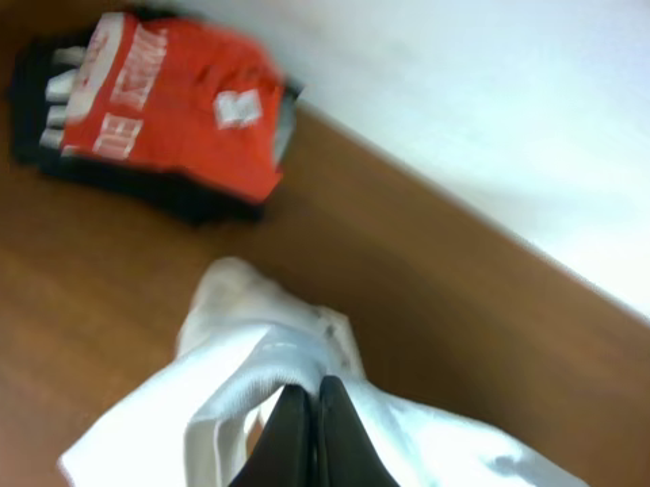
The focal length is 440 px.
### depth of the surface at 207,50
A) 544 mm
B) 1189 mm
A

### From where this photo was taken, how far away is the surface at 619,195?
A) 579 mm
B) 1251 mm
A

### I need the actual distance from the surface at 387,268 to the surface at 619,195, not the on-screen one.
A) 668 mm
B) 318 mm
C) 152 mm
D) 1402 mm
B

